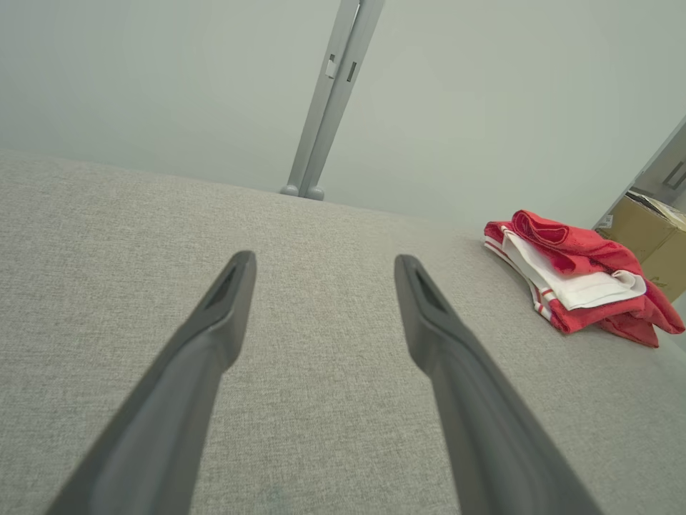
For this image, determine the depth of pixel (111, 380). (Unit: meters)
I'd estimate 0.156 meters.

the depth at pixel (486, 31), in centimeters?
60.3 centimeters, roughly.

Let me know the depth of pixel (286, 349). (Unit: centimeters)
That's 20.9 centimeters.

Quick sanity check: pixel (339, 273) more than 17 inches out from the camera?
no

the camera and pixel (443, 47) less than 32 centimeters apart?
no

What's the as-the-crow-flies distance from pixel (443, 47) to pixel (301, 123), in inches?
Around 10.7 inches.

